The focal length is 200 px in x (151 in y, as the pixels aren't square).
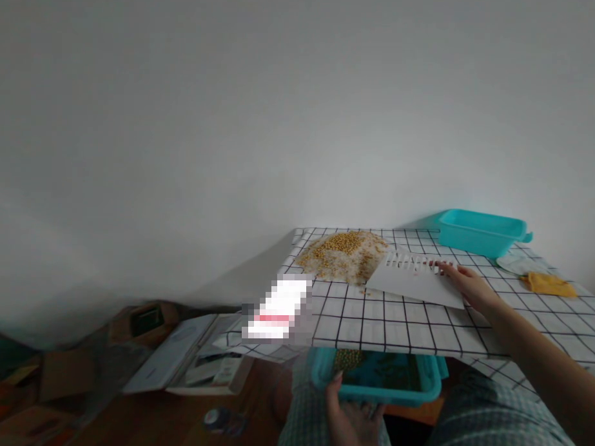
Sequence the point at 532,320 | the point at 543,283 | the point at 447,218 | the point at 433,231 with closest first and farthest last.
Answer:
the point at 532,320 → the point at 543,283 → the point at 447,218 → the point at 433,231

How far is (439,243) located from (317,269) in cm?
35.8

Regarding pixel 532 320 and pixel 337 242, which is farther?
pixel 337 242

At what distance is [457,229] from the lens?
43.9 centimetres

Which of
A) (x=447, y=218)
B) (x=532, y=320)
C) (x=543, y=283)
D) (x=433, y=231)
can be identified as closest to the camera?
(x=532, y=320)

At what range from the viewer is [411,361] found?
344 millimetres

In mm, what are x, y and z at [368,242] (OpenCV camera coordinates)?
(192, 71, 535)

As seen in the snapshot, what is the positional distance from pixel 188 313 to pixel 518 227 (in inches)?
59.39

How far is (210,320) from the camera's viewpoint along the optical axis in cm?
111.2

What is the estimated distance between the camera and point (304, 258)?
0.53 meters

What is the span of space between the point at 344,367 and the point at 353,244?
0.34 metres

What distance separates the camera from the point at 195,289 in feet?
3.87

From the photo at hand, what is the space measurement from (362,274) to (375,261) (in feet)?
0.18

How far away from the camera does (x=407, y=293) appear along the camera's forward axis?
361mm

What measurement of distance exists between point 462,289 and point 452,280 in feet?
0.08

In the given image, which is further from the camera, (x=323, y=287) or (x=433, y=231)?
(x=433, y=231)

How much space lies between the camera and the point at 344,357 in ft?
1.30

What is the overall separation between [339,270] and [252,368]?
0.89 meters

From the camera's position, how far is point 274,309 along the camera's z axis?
0.44 m

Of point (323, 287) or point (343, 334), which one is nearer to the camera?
point (343, 334)

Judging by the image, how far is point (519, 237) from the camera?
0.35 meters

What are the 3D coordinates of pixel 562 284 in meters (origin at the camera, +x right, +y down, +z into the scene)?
(0.530, 0.168, 0.286)

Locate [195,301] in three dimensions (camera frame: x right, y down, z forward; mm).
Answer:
(-486, 527, 1190)
